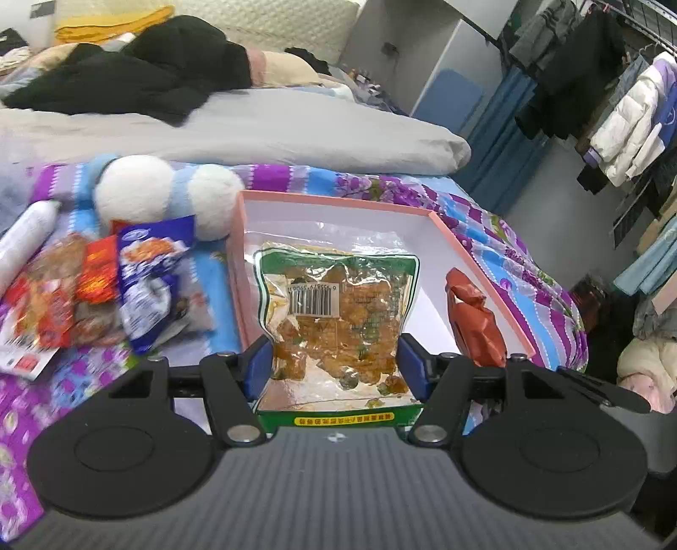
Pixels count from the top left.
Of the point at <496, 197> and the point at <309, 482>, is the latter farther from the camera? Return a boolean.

False

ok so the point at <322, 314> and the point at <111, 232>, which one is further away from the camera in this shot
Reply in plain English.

The point at <111, 232> is more distant.

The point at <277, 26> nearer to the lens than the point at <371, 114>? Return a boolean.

False

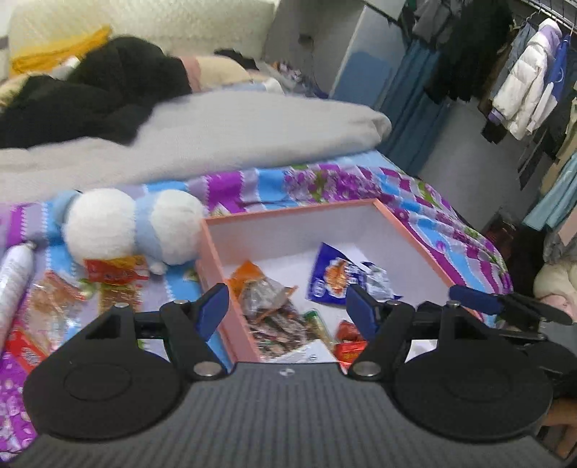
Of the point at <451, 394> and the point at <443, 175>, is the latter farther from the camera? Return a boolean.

True

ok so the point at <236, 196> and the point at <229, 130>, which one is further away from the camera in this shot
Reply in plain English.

The point at <229, 130> is more distant.

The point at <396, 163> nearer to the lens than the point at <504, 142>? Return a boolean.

False

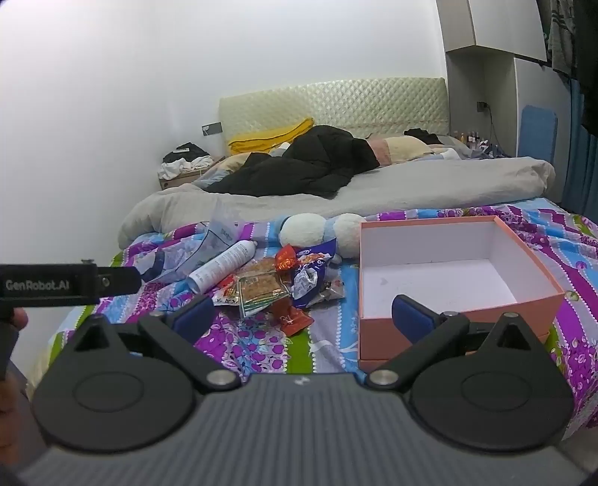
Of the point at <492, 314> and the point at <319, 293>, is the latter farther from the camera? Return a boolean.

True

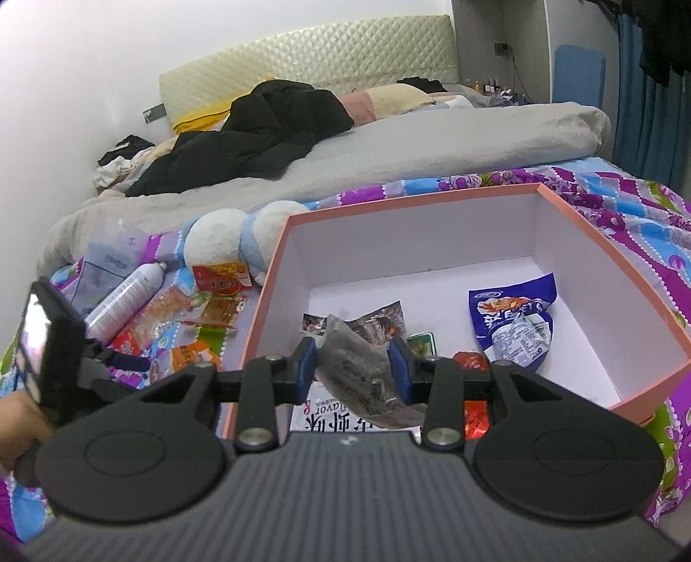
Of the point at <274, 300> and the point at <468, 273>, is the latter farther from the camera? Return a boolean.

True

